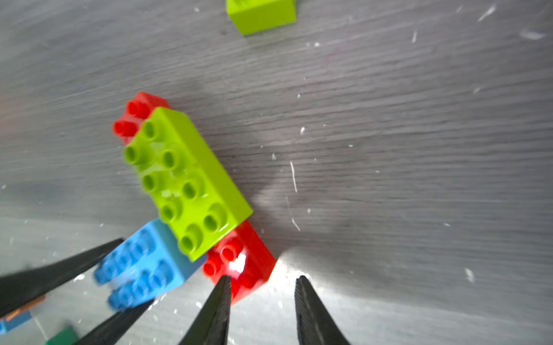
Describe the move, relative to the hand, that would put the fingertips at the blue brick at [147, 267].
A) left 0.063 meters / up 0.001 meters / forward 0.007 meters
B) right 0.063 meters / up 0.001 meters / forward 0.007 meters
A

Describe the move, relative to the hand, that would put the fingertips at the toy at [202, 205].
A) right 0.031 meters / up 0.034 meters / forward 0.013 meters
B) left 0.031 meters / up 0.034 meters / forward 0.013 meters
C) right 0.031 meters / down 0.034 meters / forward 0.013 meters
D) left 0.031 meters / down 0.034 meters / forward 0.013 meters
B

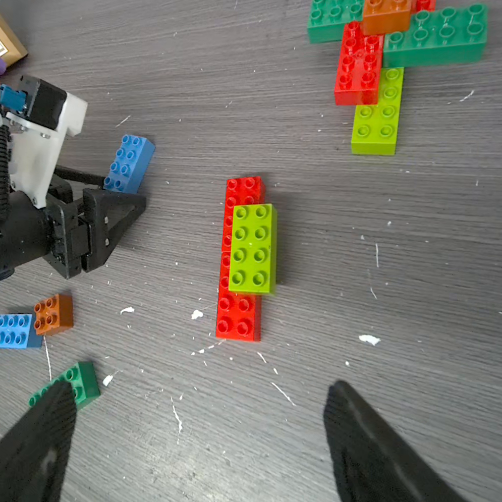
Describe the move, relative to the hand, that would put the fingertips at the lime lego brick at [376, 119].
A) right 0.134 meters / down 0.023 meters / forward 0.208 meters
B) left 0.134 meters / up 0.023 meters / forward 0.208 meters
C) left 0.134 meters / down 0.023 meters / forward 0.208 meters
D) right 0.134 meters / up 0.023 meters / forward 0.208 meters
D

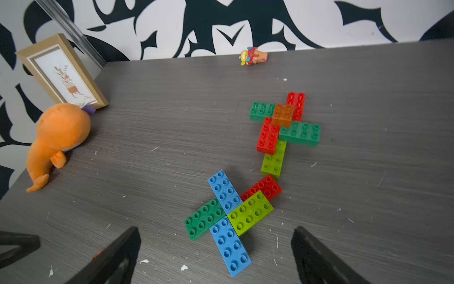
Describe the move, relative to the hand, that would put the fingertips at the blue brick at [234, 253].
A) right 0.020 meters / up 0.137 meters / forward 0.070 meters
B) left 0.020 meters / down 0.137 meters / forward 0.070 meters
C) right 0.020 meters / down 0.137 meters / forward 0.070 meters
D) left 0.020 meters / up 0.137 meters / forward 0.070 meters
C

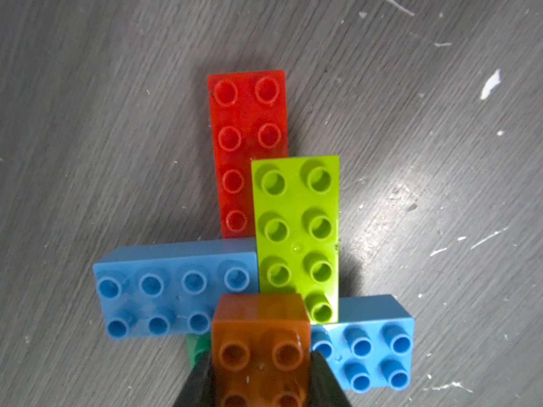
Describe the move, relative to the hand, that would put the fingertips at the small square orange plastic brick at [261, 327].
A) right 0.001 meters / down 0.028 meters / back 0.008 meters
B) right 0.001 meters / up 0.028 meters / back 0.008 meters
B

